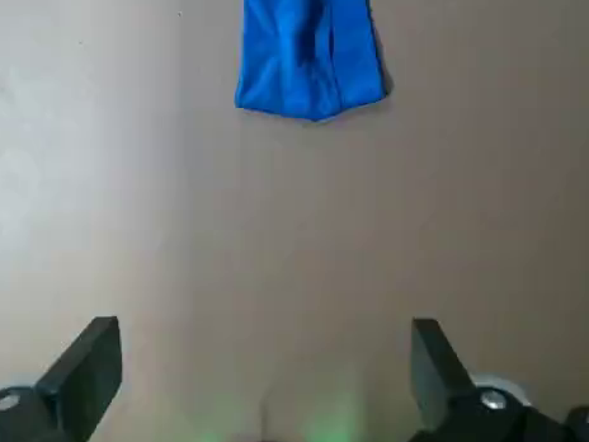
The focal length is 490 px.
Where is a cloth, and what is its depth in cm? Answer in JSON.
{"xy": [310, 62], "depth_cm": 53.1}
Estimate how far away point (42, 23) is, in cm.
53.5
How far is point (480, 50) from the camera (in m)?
0.543
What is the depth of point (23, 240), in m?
0.599
